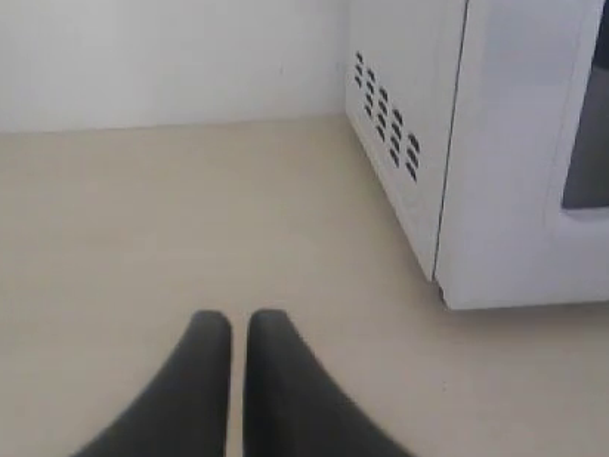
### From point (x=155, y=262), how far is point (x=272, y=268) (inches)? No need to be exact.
3 in

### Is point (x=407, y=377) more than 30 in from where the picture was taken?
no

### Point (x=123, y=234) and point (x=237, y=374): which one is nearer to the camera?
point (x=237, y=374)

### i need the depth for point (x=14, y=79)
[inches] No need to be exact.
24 in

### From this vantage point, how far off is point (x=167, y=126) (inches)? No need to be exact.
26 in

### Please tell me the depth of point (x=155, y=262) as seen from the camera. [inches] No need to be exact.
19 in

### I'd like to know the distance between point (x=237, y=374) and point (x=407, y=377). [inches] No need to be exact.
12 in

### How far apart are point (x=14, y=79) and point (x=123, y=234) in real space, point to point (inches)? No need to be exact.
8 in

